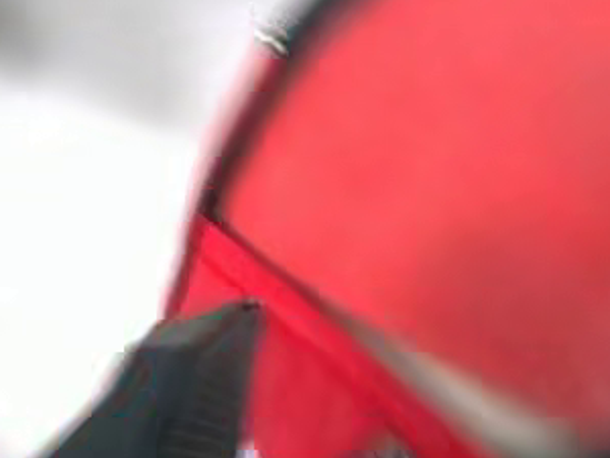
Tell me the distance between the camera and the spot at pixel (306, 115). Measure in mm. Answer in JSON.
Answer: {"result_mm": 216}
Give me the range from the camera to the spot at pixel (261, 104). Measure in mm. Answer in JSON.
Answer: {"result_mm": 221}
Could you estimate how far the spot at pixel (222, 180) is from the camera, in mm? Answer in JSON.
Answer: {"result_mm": 216}
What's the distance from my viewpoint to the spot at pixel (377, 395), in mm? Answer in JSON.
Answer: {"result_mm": 177}
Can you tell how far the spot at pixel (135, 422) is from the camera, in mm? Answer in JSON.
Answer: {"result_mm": 72}
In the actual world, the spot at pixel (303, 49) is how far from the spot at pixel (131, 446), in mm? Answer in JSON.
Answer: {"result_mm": 166}
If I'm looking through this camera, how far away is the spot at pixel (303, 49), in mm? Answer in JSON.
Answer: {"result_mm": 221}
